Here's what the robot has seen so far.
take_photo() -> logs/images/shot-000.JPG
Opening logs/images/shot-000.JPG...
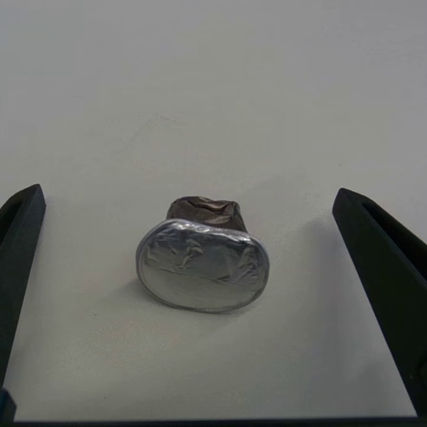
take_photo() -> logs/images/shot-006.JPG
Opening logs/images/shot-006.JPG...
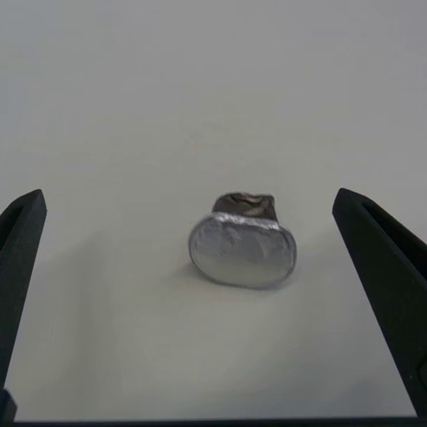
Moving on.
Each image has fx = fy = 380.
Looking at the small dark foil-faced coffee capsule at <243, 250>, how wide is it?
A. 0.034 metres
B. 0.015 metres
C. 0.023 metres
A
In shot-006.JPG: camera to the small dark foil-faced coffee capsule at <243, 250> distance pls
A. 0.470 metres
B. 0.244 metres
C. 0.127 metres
C
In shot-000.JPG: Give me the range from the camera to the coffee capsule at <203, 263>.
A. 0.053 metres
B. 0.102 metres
B
